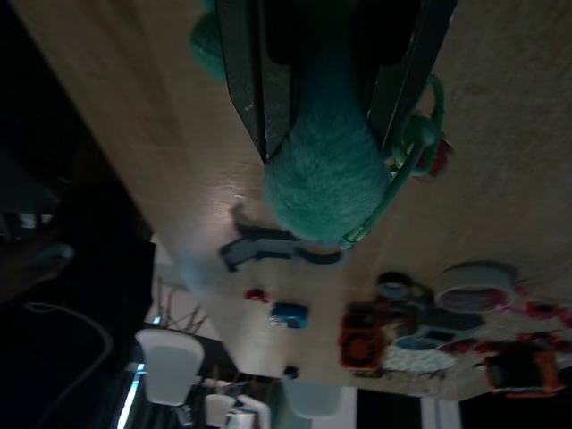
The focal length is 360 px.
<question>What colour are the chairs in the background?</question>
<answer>White</answer>
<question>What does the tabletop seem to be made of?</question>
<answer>It seems to be made of wood or a wood-look material.</answer>
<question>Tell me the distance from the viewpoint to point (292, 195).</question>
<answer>7.9 centimetres</answer>
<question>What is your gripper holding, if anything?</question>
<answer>It is holding a fuzzy teal object between its jaws.</answer>
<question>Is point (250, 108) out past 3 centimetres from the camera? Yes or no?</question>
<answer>yes</answer>
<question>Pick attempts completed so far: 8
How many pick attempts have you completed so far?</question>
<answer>I have completed 8 pick attempts so far.</answer>
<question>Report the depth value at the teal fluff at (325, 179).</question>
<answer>7.4 centimetres</answer>
